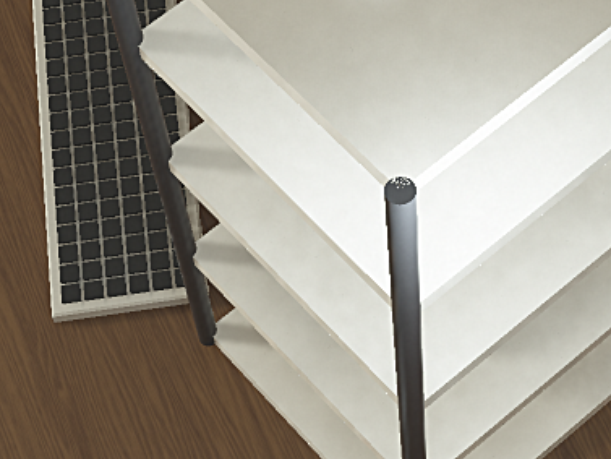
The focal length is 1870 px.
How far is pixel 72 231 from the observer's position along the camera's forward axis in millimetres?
1572

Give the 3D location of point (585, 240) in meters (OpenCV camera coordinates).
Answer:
(0.184, 0.007, 1.227)

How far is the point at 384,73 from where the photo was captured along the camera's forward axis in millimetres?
973

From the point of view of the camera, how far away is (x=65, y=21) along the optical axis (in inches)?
66.22

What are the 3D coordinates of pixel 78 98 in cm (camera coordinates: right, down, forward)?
(-19.9, -11.5, 163.8)

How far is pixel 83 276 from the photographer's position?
1550 mm

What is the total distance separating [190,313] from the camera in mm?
1545

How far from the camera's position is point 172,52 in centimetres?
115.6

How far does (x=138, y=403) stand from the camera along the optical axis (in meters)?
1.509

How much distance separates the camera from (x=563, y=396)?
4.828 feet

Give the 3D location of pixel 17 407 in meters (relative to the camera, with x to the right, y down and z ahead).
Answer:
(-0.234, 0.145, 1.514)

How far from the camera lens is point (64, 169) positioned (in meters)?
1.603
